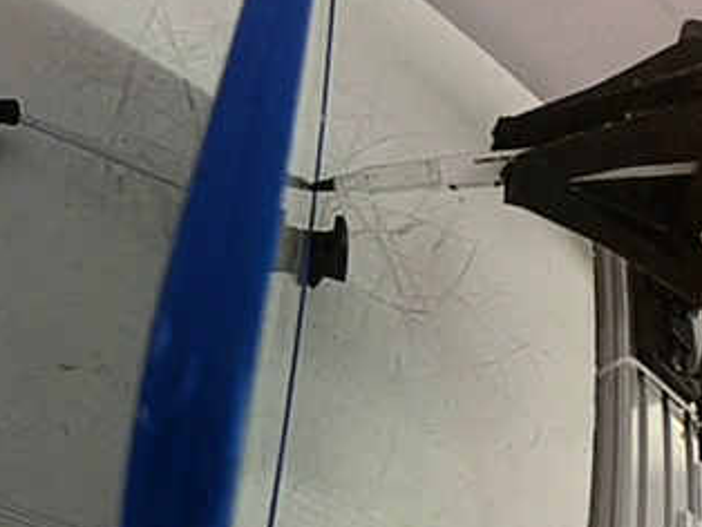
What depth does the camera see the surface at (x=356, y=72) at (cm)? 48.3 centimeters, roughly.
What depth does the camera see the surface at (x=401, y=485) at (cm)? 32.1 centimeters, roughly.
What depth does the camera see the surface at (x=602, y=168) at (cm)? 20.2 centimeters, roughly.
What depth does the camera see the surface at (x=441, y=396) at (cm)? 36.7 centimeters, roughly.
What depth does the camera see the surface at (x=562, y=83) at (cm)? 67.8 centimeters, roughly.
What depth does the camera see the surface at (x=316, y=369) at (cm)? 32.5 centimeters, roughly.
